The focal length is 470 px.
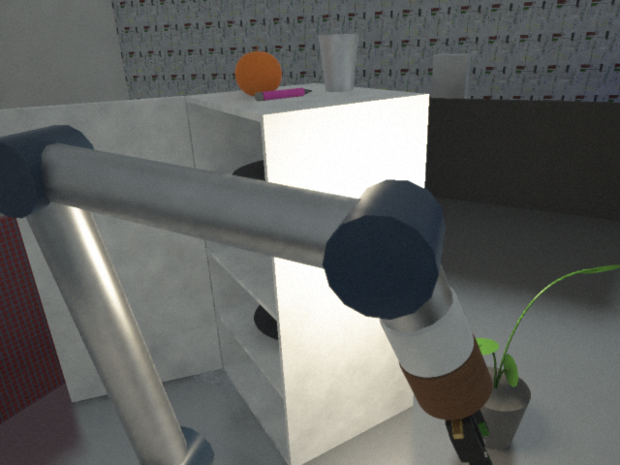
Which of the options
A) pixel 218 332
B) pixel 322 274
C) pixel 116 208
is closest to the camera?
pixel 116 208

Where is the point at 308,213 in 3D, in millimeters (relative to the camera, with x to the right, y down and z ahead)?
(-1, -16, 399)

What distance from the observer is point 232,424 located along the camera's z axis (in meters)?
0.939

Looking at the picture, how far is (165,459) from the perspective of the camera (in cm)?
66.3

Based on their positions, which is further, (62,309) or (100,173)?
(62,309)

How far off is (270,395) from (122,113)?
63.5cm

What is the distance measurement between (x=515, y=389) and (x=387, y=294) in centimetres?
61.7

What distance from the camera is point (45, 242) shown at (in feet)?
1.824

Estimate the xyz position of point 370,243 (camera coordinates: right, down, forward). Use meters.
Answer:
(0.046, 0.008, 0.356)

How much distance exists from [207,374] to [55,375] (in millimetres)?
466

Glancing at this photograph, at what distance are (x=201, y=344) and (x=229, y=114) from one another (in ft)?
1.678

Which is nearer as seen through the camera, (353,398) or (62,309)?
(353,398)

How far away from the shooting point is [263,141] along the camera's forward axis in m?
0.614

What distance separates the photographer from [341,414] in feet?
2.811

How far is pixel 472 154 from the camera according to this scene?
6.682ft

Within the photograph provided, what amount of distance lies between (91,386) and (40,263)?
0.988ft

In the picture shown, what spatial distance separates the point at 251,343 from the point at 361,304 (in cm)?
58.2

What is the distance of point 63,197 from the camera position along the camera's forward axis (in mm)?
511

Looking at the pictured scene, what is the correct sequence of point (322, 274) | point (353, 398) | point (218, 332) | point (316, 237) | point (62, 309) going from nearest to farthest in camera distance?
point (316, 237), point (322, 274), point (353, 398), point (62, 309), point (218, 332)

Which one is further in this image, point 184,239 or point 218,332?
point 218,332

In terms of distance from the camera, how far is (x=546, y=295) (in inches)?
52.76

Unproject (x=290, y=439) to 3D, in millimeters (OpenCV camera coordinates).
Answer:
(-34, 357, 807)

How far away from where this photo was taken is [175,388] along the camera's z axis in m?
1.045
